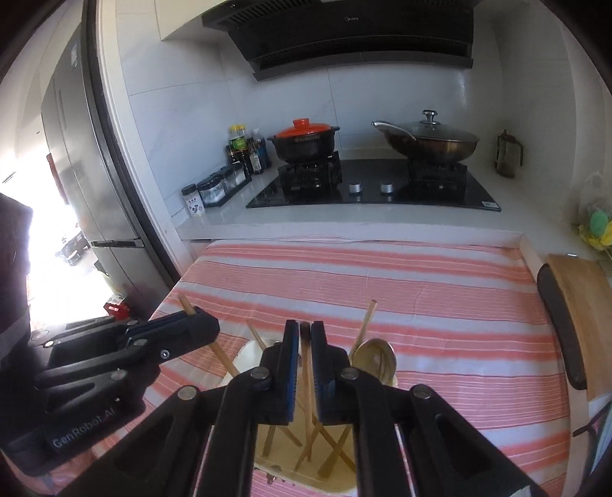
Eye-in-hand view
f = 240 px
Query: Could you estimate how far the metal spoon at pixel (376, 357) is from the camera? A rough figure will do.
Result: about 17 centimetres
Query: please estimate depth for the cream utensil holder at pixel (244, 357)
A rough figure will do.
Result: about 23 centimetres
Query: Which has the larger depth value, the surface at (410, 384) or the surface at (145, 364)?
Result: the surface at (410, 384)
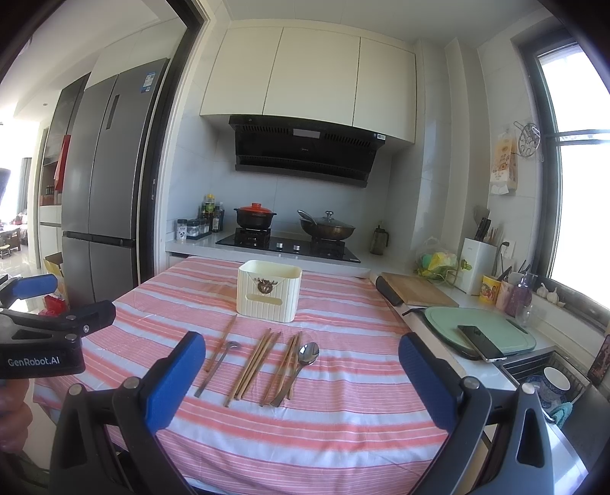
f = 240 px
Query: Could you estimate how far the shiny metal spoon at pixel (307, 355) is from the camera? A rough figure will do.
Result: about 46 centimetres
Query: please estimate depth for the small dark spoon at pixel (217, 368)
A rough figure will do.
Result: about 39 centimetres
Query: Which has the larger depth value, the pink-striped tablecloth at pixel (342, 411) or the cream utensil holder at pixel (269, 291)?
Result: the cream utensil holder
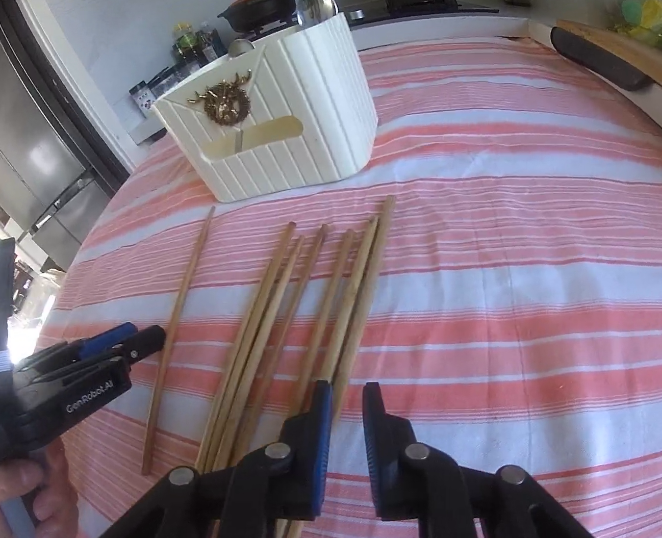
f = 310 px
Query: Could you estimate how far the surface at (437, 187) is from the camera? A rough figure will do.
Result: about 21 centimetres
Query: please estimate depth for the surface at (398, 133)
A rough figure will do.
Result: about 26 centimetres
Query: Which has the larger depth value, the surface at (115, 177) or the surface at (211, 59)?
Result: the surface at (211, 59)
